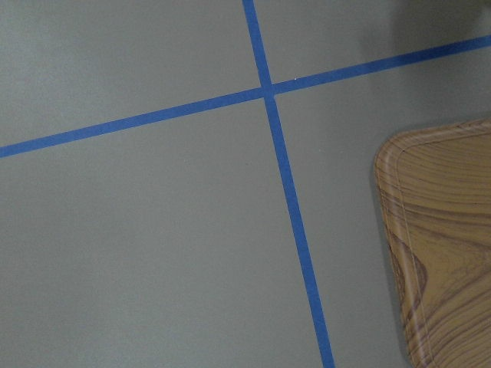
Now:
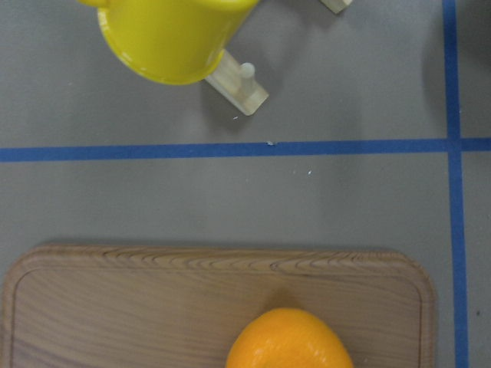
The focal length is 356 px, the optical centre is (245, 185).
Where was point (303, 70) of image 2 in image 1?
out of view
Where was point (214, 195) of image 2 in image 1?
out of view
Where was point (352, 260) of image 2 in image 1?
out of view
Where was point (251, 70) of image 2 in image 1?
out of view
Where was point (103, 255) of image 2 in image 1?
[459, 127]
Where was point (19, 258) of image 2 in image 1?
[389, 144]
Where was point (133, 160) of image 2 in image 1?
[451, 55]
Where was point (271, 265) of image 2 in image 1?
out of view
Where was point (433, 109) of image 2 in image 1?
out of view
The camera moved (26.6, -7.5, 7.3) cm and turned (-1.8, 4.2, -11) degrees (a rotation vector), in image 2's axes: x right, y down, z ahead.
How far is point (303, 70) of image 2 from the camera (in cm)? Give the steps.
Same point in image 1: out of view, so can't triangulate
Depth by eye ≈ 26.4 cm
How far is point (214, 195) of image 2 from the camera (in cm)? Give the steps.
Same point in image 1: out of view, so can't triangulate
Depth by eye ≈ 26.1 cm
